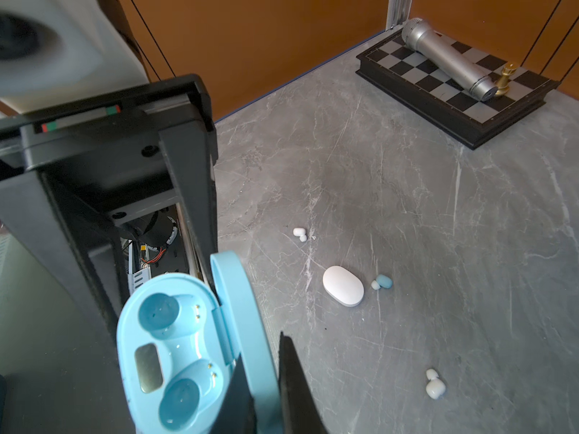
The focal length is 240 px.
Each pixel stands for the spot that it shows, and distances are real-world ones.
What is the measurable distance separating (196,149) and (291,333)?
0.320 metres

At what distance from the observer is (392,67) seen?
1.746 ft

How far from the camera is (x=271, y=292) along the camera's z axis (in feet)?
1.289

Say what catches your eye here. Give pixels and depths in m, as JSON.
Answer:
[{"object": "case", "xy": [169, 339], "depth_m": 0.091}, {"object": "table", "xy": [455, 226], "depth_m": 0.393}]

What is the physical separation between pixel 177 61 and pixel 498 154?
664mm

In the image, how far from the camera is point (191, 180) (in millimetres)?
103

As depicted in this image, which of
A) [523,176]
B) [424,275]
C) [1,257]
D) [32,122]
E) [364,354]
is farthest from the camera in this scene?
[1,257]

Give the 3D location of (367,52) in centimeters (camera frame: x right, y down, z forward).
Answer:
(17.8, -35.3, 57.2)

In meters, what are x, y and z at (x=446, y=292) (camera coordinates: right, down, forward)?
(0.211, 0.095, 0.353)

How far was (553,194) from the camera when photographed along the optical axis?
0.390 metres

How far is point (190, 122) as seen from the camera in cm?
10.2

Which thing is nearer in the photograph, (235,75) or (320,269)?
(320,269)

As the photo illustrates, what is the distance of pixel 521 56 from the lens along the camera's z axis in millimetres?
522

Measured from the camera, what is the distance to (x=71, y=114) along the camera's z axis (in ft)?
0.307

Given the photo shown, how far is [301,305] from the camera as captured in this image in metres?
0.377

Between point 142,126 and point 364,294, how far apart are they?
1.147 ft

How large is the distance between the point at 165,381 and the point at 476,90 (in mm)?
562

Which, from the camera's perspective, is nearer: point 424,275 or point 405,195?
point 424,275
